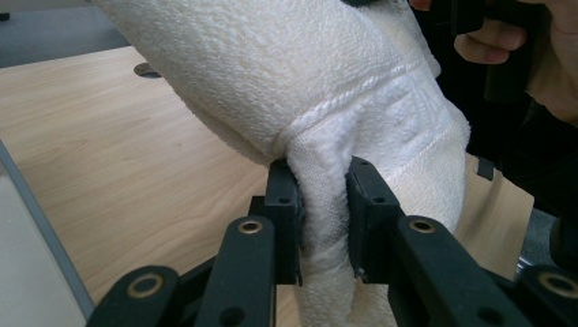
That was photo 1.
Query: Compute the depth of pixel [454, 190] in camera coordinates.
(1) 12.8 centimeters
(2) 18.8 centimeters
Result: 1
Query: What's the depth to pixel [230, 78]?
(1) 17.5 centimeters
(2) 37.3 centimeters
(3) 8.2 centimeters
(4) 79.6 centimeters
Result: 3
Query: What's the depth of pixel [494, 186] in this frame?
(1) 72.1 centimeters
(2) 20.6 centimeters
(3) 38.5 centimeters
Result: 3
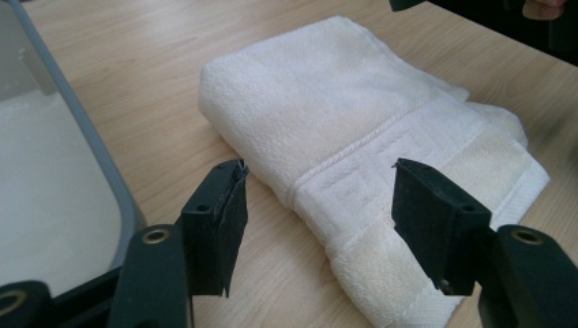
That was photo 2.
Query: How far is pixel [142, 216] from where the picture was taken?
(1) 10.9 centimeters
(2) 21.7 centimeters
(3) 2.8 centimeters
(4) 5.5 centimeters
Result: 1
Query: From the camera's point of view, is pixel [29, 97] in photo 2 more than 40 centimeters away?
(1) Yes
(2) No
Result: 2
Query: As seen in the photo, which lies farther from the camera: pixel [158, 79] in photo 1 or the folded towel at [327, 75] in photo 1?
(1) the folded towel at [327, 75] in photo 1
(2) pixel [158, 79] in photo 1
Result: 2
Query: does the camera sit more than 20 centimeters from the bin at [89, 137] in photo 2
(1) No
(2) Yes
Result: 1
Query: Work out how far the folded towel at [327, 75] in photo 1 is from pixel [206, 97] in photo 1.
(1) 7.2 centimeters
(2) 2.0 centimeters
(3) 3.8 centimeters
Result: 3
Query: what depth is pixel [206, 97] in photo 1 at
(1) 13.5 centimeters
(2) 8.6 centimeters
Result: 2
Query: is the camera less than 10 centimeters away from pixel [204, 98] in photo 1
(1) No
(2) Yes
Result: 2
